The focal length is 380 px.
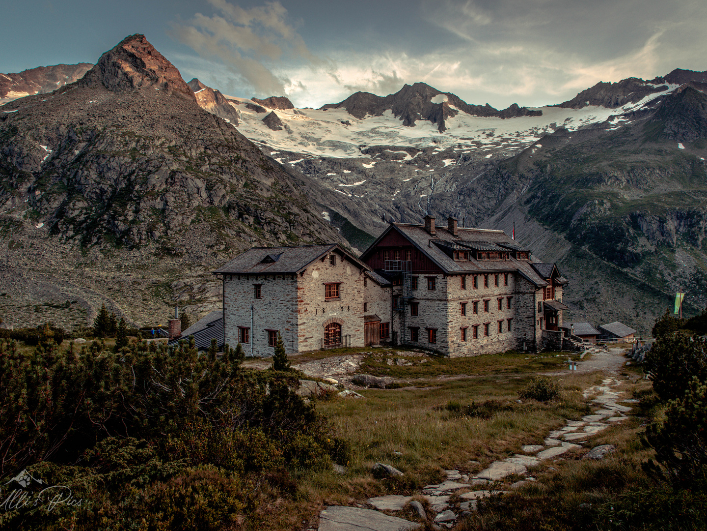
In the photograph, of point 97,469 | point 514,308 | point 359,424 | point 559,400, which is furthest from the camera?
point 514,308

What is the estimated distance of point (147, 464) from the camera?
22.9 ft

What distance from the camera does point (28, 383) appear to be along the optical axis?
21.6 ft

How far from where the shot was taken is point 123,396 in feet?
25.9

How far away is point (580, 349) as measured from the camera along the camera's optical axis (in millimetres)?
44334

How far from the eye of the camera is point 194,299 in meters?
80.0

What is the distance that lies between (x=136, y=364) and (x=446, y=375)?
24589 mm

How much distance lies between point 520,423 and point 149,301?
270 ft

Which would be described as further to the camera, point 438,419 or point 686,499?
point 438,419

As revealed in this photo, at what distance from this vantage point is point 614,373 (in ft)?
91.5

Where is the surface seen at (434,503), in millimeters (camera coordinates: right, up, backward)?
(1592, -4675, -7493)

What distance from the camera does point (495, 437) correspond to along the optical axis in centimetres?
1155

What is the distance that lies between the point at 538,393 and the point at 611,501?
39.2 feet

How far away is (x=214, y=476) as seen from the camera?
6.60 m

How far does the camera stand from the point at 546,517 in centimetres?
619

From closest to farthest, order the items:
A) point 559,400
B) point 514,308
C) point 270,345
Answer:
1. point 559,400
2. point 270,345
3. point 514,308

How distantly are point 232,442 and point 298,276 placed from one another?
22.1 m

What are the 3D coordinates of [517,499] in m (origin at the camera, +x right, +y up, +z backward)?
(3.03, -4.32, -6.98)

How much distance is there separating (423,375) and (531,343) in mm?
22292

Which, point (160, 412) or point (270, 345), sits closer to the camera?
point (160, 412)

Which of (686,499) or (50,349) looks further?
(50,349)

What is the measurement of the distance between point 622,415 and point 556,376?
12105 millimetres

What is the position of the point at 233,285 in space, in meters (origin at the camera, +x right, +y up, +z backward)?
(-10.40, -1.82, -33.69)
